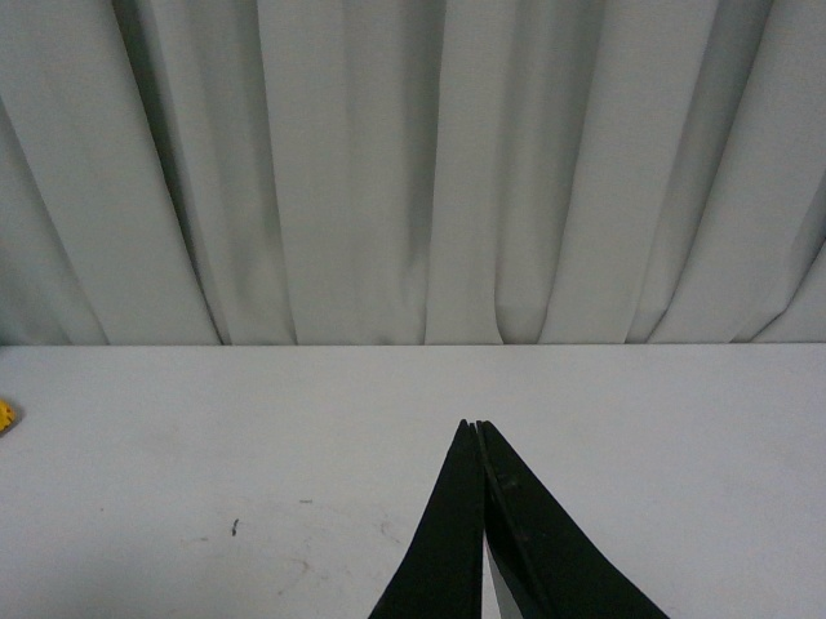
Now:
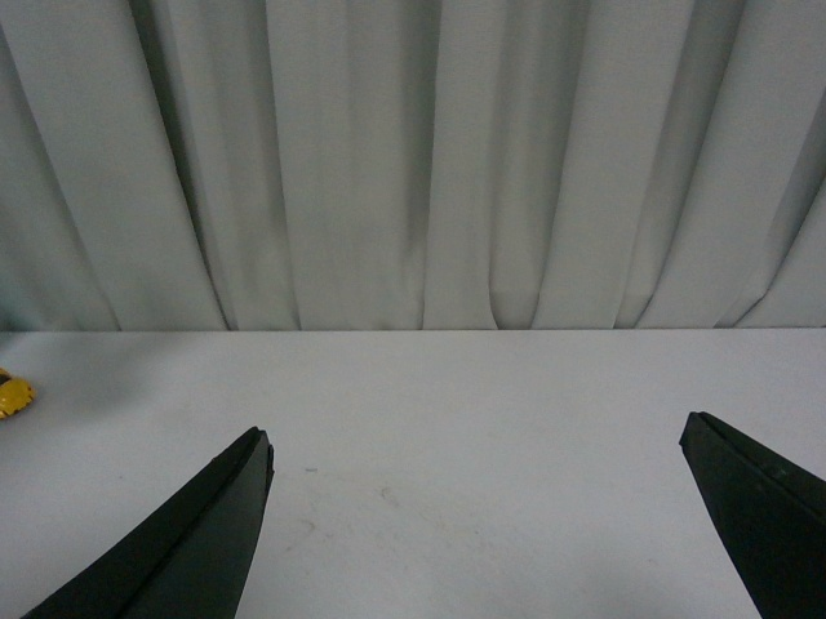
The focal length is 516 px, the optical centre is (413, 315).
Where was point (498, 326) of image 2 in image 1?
[504, 341]
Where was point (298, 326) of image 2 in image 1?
[294, 341]
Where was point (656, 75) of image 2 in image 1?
[677, 78]
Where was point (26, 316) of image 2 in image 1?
[8, 329]
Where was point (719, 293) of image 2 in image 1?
[737, 307]
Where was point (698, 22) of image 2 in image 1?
[723, 21]
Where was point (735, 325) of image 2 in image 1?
[752, 340]
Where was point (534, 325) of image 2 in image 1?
[542, 340]
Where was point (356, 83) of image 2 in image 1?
[355, 86]
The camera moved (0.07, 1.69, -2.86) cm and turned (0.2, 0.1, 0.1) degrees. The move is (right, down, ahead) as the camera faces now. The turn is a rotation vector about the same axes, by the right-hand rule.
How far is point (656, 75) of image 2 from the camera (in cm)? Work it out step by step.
Same point in image 1: (677, 78)
Lens distortion: small
Corrected for the turn = (677, 78) rotated by (-0.2, -0.1, -0.1) degrees = (675, 80)
Parallax in x = 675 − 656 = 19 px
Pixels from centre = 675 − 413 = 262 px
Depth = (focal length × move right − pixels from centre × move ahead) ÷ parallax = (516 × 0.07 − 262 × (-2.86)) ÷ 19 = (36.12 − (-749.32)) ÷ 19 = 785.44 ÷ 19 = 41.3 cm
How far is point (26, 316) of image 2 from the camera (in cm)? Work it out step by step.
Same point in image 1: (8, 329)
Lens distortion: small
Corrected for the turn = (8, 329) rotated by (-0.2, -0.1, -0.1) degrees = (7, 332)
Parallax in x = 7 − 26 = -19 px
Pixels from centre = 7 − 413 = -406 px
Depth = (focal length × move right − pixels from centre × move ahead) ÷ parallax = (516 × 0.07 − (-406) × (-2.86)) ÷ (-19) = (36.12 − 1161.16) ÷ (-19) = -1125.04 ÷ (-19) = 59.2 cm
